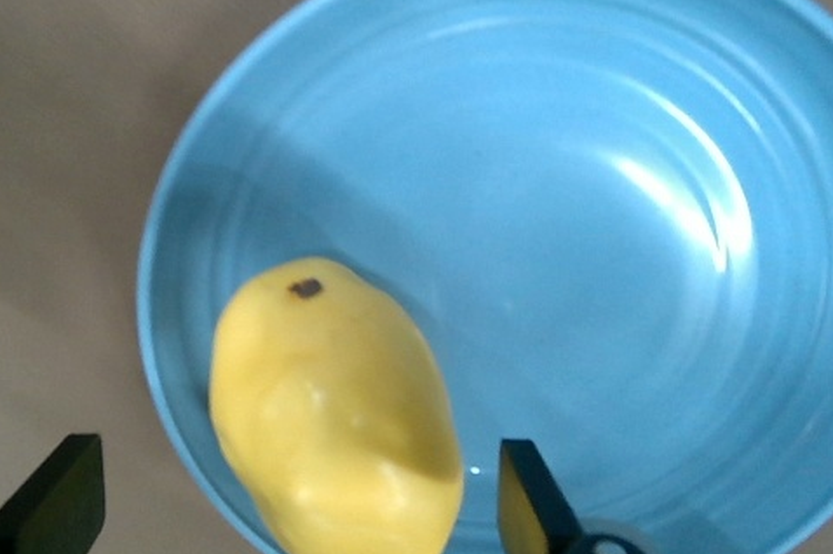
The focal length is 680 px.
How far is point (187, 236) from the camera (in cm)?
17.8
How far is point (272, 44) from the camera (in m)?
0.153
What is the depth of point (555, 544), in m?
0.113
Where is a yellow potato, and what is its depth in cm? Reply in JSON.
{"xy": [338, 424], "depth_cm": 14.1}
